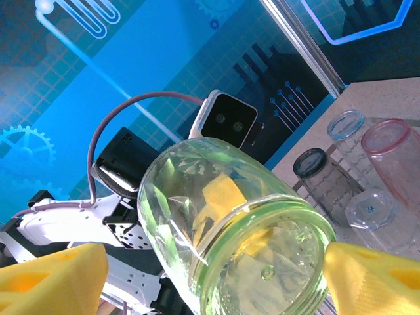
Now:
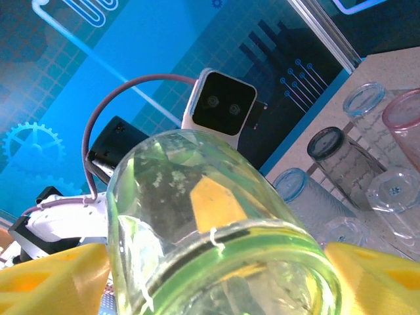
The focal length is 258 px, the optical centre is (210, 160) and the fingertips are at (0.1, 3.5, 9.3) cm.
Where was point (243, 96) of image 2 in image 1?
[246, 116]
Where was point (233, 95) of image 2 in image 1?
[238, 114]
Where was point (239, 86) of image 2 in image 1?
[243, 107]
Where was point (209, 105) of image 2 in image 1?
[216, 121]
